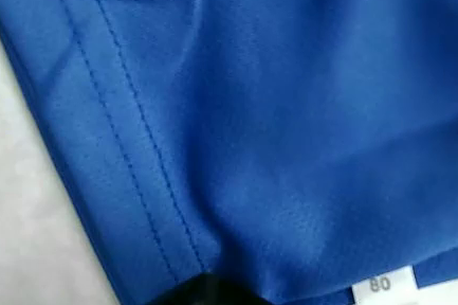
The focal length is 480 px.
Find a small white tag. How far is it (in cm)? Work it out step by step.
Pixel: (391, 290)
Endpoints: (355, 301), (415, 284)
Size in pixels = √((415 - 355)² + (301 - 284)²) = 62 px
Real size ≈ 1.5 cm
Distance from the camera = focal length × real size / size in pixels = 480 × 1.5 / 62 = 11.6 cm
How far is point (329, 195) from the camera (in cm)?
10.8
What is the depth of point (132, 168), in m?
0.111
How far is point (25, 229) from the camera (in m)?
0.122
